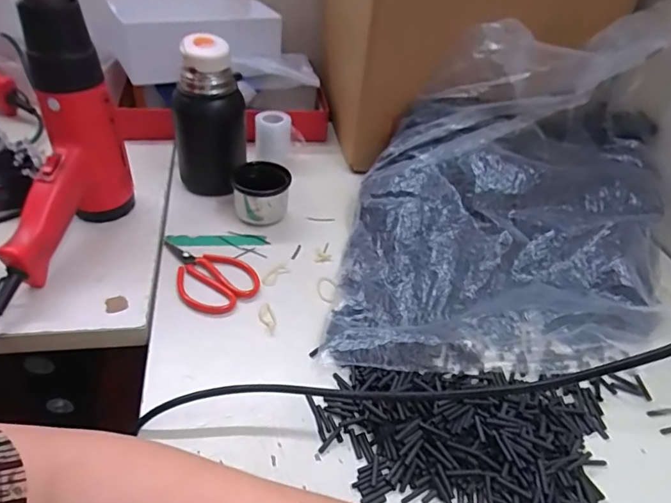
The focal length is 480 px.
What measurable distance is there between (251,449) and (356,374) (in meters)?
0.112

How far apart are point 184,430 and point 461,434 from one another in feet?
0.708

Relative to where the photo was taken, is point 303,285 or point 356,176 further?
point 356,176

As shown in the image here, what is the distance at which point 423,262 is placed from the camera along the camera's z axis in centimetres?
49.5

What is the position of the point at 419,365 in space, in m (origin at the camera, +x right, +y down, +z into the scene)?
(0.071, 0.099, 0.413)

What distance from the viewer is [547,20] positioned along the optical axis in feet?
1.975

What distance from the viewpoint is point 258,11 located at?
72.9 cm

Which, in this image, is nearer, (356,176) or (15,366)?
(15,366)

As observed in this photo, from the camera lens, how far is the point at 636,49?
52.7cm

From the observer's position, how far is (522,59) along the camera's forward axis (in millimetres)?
571

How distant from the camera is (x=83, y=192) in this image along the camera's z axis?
1.685 feet

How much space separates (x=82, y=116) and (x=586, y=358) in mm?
534

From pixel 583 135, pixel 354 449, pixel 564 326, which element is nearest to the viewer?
pixel 354 449

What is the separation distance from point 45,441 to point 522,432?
335mm

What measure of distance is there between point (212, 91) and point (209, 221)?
145mm

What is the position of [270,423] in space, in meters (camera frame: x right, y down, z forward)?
(-0.053, 0.140, 0.375)

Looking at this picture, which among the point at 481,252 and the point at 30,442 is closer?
the point at 30,442

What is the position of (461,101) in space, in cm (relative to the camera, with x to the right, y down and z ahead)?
(14.0, -16.8, 57.8)

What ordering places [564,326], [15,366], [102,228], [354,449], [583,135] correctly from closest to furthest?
[354,449]
[564,326]
[15,366]
[102,228]
[583,135]

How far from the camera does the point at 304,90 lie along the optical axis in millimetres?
759

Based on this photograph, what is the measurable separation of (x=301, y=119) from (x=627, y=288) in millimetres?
472

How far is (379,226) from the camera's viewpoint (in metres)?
0.537

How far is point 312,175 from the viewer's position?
676 mm
